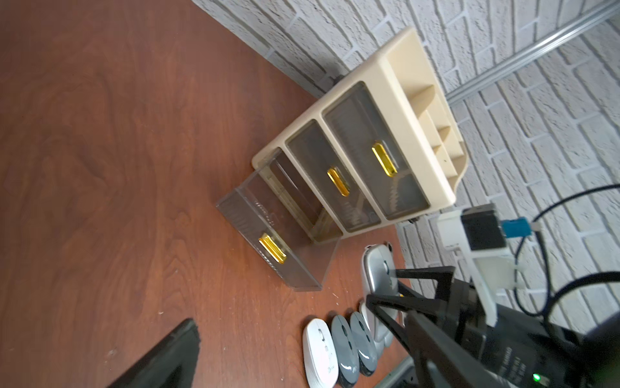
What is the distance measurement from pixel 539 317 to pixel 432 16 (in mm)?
628

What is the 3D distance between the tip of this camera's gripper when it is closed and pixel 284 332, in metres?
0.275

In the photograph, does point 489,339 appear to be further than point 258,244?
No

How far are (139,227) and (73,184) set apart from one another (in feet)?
0.222

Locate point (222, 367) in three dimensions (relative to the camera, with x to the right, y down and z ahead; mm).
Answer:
(-98, 185, 256)

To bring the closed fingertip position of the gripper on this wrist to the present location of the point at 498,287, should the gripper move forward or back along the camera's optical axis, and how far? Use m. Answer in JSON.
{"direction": "forward", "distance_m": 0.098}

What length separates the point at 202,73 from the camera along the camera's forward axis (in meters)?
0.371

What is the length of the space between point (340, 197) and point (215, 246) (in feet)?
0.638

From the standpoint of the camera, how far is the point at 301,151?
32.9 cm

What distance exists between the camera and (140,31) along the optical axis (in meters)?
0.314

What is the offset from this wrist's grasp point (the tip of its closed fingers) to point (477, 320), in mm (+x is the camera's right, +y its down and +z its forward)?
(152, 50, 97)

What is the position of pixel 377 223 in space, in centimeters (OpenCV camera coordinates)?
(11.2, 3.6, 34.0)

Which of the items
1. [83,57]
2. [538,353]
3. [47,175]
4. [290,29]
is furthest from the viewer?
[290,29]

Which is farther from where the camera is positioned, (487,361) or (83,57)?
(83,57)

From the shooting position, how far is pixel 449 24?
0.556 m

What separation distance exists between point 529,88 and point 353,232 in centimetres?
76.3

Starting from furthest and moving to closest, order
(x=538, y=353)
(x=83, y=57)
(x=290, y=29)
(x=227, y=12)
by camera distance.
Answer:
(x=290, y=29)
(x=227, y=12)
(x=83, y=57)
(x=538, y=353)

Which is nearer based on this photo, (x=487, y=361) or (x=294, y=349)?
(x=487, y=361)

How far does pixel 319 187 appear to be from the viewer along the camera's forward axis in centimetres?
35.1

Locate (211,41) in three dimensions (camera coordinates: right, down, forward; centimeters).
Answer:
(-17.7, -27.8, 41.0)

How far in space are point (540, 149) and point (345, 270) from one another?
2.179 feet

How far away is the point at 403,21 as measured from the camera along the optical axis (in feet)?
1.746

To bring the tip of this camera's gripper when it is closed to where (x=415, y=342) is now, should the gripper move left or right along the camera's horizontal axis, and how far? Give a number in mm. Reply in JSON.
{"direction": "right", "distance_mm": 46}

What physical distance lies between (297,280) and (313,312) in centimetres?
9.9

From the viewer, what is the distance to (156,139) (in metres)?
0.283

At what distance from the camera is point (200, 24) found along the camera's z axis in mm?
404

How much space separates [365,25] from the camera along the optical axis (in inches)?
20.86
